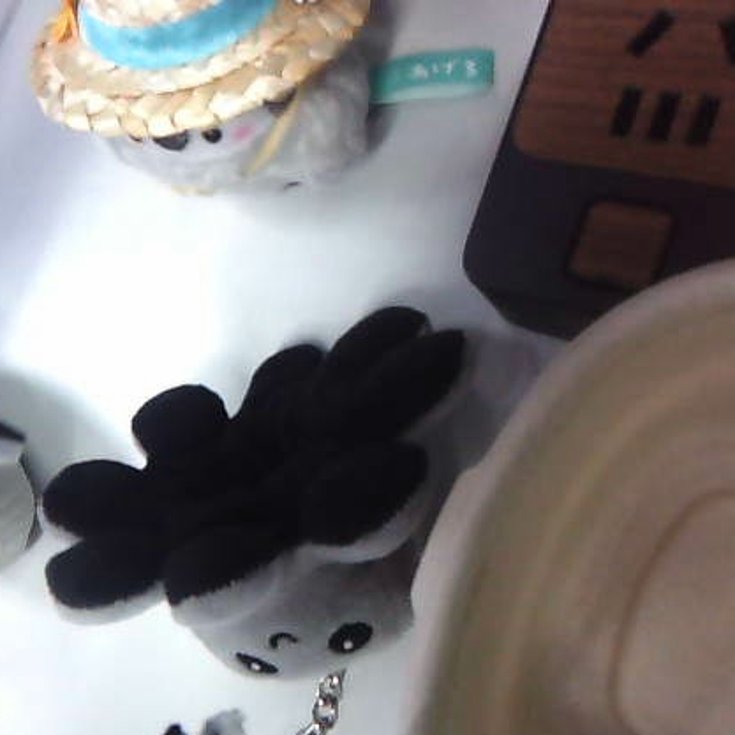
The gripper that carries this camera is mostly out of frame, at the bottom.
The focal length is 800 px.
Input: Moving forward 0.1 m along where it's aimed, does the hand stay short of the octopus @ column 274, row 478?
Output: nope
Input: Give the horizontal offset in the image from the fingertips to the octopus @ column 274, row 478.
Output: right 0.009 m
